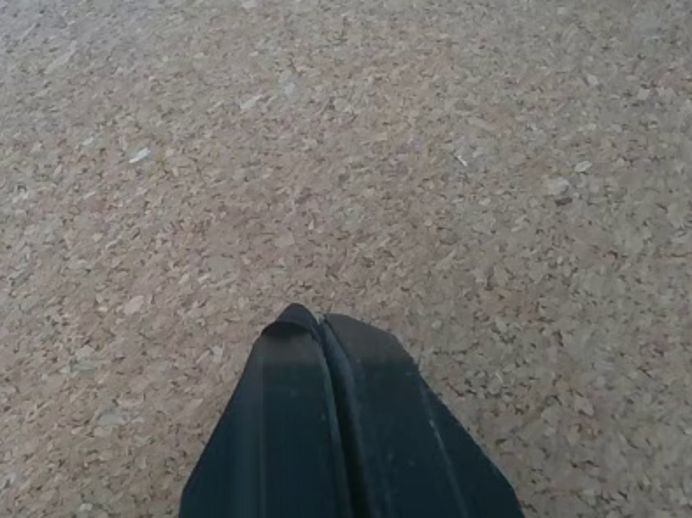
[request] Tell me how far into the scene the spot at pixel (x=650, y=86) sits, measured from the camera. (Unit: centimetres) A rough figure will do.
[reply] Approx. 14 cm
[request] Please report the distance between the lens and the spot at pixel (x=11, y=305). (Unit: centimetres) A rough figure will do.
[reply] Approx. 11 cm
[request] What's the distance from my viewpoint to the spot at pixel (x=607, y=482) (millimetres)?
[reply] Approx. 96 mm
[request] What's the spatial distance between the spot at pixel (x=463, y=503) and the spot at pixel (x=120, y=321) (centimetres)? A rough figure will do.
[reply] Approx. 7 cm
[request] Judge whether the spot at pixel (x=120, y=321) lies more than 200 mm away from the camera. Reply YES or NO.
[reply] NO
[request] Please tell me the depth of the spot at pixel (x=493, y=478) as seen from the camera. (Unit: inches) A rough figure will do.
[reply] Approx. 3 in
